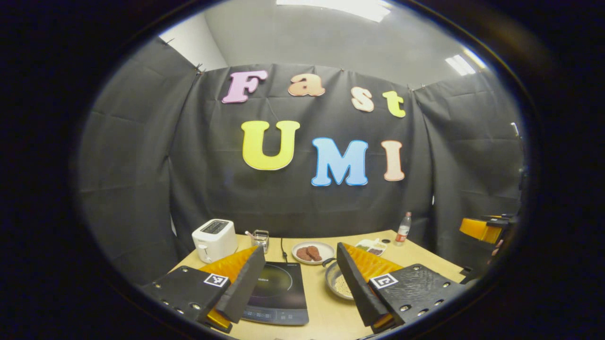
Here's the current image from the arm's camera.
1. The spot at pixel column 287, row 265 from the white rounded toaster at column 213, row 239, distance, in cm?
32.0
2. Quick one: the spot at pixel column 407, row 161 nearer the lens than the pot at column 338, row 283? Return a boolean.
False
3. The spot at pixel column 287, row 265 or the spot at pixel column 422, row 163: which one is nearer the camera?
spot at pixel column 287, row 265
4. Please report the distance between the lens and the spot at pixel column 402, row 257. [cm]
54.3
